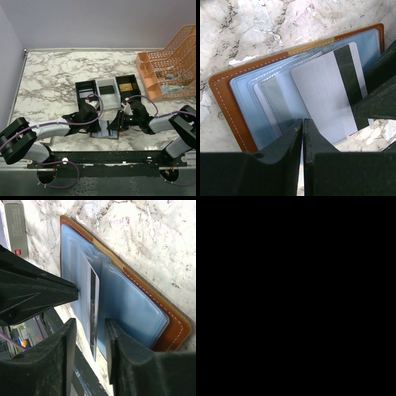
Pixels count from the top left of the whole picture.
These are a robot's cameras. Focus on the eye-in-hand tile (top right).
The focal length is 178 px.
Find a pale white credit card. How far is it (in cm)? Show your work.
Position in the image: (327, 92)
Edges: (307, 109), (364, 83)
Size in pixels = √((364 - 307)² + (109 - 83)²) = 63 px
True size ≈ 5.3 cm
Distance = focal length × true size / size in pixels = 178 × 5.3 / 63 = 15.0 cm
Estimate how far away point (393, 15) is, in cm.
17.7
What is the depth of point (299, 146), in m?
0.12
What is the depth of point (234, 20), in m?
0.11
